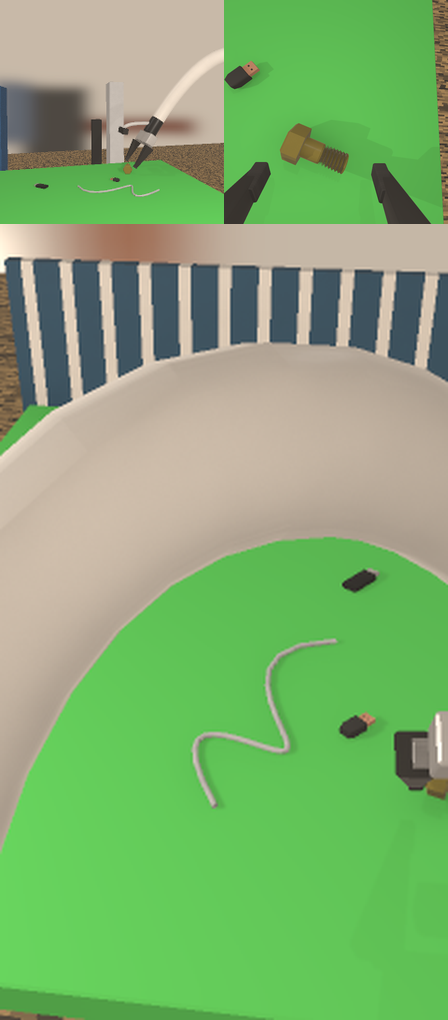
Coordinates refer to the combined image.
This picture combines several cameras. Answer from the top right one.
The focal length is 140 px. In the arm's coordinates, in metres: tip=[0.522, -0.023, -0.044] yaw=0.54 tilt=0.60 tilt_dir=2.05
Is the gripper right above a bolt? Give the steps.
Bolt: pixel (311, 150)
Spot straight below the gripper: (322, 161)
Error right in the picture ≈ -0.010 m
Error up in the picture ≈ 0.015 m
Picture right, in the arm's axes = (cos(yaw), sin(yaw)) = (cos(0.54), sin(0.54)) = (0.858, 0.514)
Picture up, in the arm's axes = (-sin(yaw), cos(yaw)) = (-0.514, 0.858)
Move = error right × picture right + error up × picture up = -0.010 × (0.858, 0.514) + 0.015 × (-0.514, 0.858) = (-0.016, 0.008) m
Target = tip + move = (0.522, -0.023) + (-0.016, 0.008) = (0.506, -0.015) m
Length of the move = √((-0.016)² + 0.008²) = 0.018 m
Lined up (within 0.02 m)? 0.018 < 0.02, so yes
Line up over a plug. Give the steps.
Plug: pixel (241, 75)
Spot straight below the gripper: (322, 161)
Error right in the picture ≈ -0.085 m
Error up in the picture ≈ 0.086 m
Picture right, in the arm's axes = (cos(yaw), sin(yaw)) = (cos(0.54), sin(0.54)) = (0.858, 0.514)
Picture up, in the arm's axes = (-sin(yaw), cos(yaw)) = (-0.514, 0.858)
Move = error right × picture right + error up × picture up = -0.085 × (0.858, 0.514) + 0.086 × (-0.514, 0.858) = (-0.117, 0.030) m
Target = tip + move = (0.522, -0.023) + (-0.117, 0.030) = (0.405, 0.007) m
Length of the move = √((-0.117)² + 0.030²) = 0.121 m
Lined up already (within 0.02 m)? 0.121 ≥ 0.02, so no
